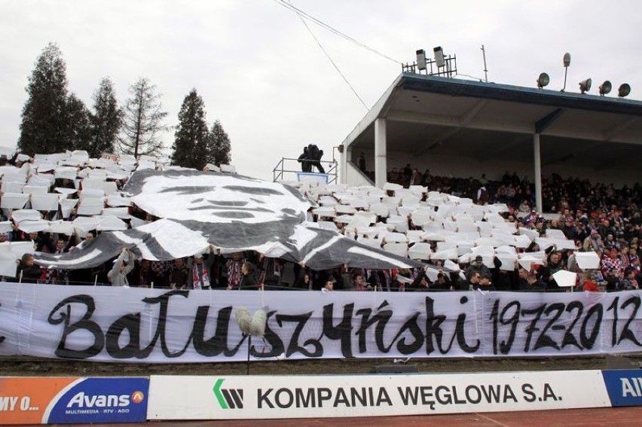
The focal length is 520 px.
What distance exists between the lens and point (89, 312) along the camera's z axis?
903 centimetres

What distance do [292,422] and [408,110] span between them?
19372mm

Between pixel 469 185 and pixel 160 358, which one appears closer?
pixel 160 358

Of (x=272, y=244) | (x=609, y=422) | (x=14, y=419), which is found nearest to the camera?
(x=14, y=419)

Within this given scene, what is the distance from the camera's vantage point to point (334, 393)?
23.0ft

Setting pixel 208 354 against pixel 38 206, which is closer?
pixel 208 354

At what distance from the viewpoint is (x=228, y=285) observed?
39.2 ft

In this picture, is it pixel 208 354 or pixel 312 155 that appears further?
pixel 312 155

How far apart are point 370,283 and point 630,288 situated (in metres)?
6.90

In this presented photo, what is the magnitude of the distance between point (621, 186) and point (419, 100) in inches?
690

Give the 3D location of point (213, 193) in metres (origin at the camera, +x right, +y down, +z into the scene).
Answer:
(-3.05, -0.58, 14.77)

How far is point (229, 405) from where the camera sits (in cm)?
665

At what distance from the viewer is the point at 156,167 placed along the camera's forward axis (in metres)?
18.6

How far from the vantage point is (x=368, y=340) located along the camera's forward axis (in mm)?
10188

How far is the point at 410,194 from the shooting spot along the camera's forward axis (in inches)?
763

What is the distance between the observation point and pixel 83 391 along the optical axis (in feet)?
21.1

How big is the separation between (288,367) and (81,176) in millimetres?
10414

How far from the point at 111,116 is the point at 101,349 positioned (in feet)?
125

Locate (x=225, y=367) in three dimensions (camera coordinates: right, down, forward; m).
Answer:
(-1.75, 2.82, 9.55)

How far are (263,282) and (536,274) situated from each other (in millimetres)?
7108

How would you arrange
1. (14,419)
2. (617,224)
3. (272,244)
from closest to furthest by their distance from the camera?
(14,419) < (272,244) < (617,224)

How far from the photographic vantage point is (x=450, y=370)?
1033 cm

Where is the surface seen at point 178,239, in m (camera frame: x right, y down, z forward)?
(-3.13, 0.58, 11.42)
